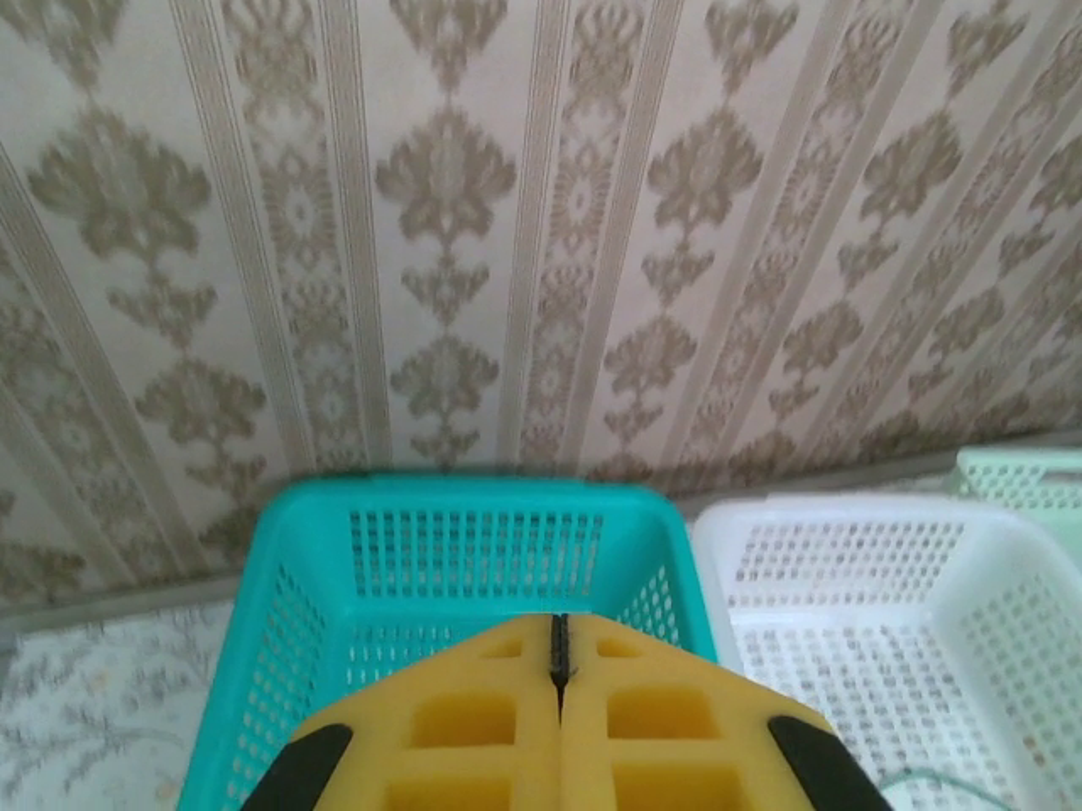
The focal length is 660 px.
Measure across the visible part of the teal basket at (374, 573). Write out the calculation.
True span: about 27.5 cm
Edges: (219, 661), (680, 518)
Apparent span = sqrt((680 - 219)^2 + (661 - 518)^2) = 483 px
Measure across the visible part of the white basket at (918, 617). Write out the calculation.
True span: about 18.2 cm
Edges: (887, 497), (887, 774)
Apparent span = 774 - 497 = 277 px
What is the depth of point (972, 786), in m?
0.42
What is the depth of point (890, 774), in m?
0.43
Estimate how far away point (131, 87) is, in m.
0.26
